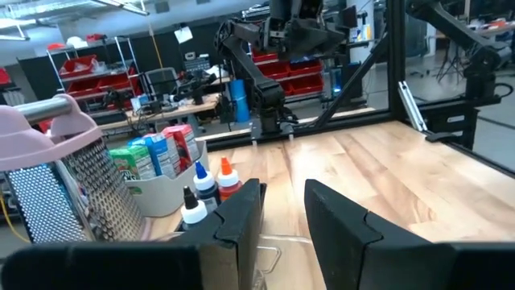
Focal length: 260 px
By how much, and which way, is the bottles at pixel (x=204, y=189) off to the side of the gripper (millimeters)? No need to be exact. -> Left 89 millimetres
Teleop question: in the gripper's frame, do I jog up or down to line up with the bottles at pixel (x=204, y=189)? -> Down
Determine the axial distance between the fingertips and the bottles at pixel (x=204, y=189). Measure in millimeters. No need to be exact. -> 230 millimetres
